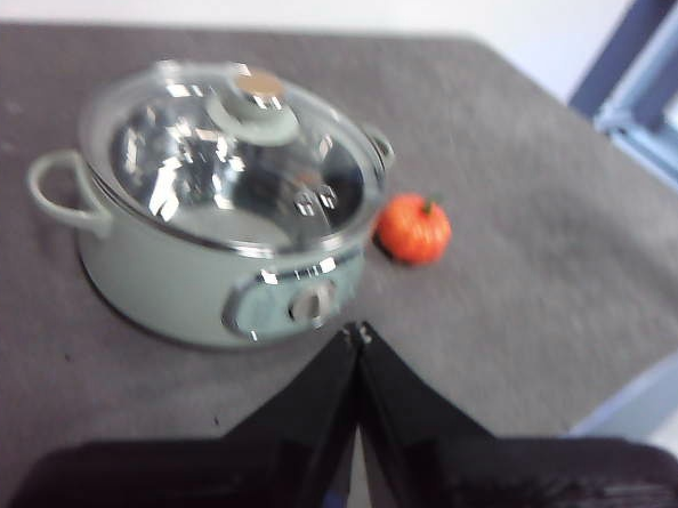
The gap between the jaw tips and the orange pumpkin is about seventeen inches.
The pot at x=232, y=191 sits seventeen inches from the gripper's fingertips.
